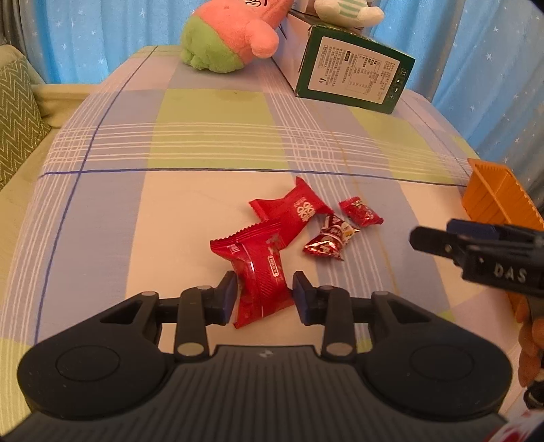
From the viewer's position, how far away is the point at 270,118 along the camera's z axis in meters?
0.31

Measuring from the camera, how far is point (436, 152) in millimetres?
375

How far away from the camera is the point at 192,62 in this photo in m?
0.36

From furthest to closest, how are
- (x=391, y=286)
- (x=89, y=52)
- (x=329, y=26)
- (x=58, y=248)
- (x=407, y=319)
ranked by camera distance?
(x=89, y=52), (x=329, y=26), (x=391, y=286), (x=58, y=248), (x=407, y=319)

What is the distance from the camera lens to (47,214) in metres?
0.17

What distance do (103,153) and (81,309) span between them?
166 millimetres

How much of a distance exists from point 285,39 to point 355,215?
370mm

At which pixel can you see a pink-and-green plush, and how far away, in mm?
(227, 37), 317 mm

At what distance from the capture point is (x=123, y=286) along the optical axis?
0.519 feet

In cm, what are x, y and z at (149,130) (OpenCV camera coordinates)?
(-13.4, -9.8, 26.0)

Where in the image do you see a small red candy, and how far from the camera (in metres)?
(360, 212), 0.225 metres

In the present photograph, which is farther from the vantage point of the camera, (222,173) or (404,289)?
(222,173)

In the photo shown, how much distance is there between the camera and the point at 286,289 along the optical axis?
14.7cm

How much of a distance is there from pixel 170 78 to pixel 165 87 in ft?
0.12

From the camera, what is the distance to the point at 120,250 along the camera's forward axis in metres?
0.17

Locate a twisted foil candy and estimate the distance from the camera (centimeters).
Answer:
(331,239), 20.0 centimeters

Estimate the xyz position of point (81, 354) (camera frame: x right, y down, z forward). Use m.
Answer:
(-0.049, 0.038, 0.047)

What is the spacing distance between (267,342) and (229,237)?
3.00 inches

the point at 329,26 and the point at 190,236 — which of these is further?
the point at 329,26

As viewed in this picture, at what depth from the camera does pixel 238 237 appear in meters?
0.15

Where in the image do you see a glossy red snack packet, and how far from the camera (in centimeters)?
(260, 272), 14.5 centimeters
